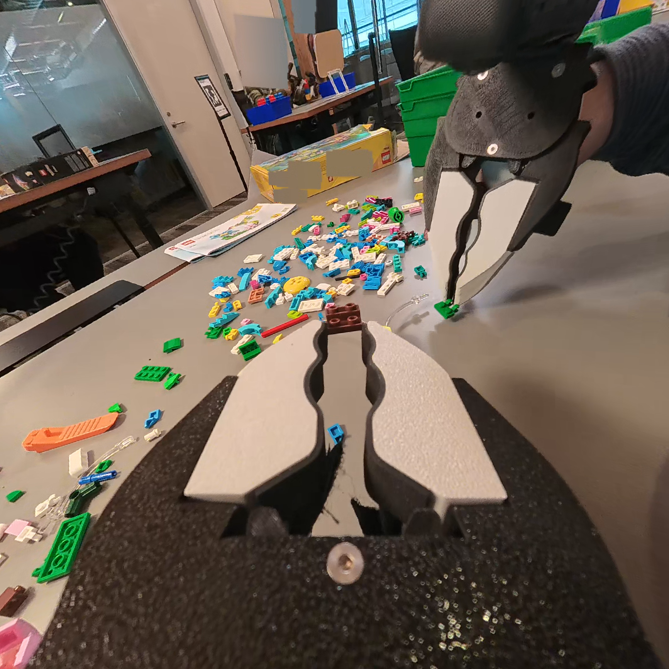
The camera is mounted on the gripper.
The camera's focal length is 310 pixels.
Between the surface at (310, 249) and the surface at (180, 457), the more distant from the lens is the surface at (310, 249).
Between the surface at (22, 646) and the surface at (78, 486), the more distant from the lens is the surface at (78, 486).
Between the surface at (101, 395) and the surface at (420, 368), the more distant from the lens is the surface at (101, 395).
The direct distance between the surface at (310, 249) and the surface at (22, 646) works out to 39cm.
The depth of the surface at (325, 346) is 12cm.
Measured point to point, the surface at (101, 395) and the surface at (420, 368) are 32cm apart.
